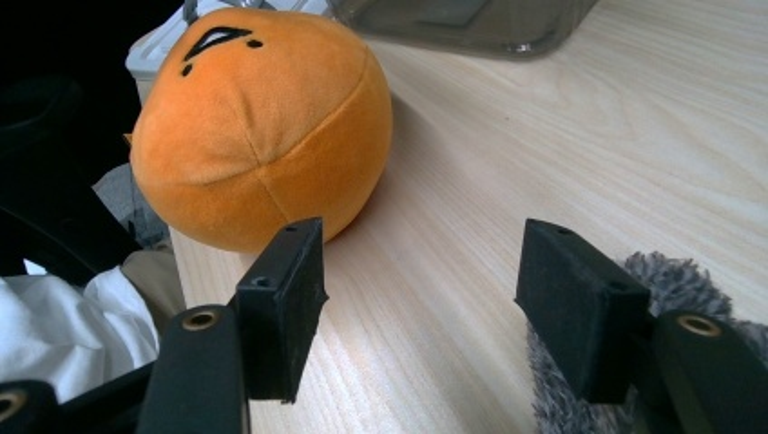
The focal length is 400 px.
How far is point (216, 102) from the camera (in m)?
0.139
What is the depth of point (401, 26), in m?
0.306
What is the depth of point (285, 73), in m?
0.146
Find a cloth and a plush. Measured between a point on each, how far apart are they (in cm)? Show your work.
Cloth: at (78, 331), depth ≈ 30.6 cm
Plush: at (259, 149), depth ≈ 14.2 cm
Offset across the image ≈ 22.5 cm
Depth offset = 30.6 − 14.2 = 16.4 cm
Total distance = √(offset across the image² + depth offset²) = √(22.5² + 16.4²) = 27.8 cm
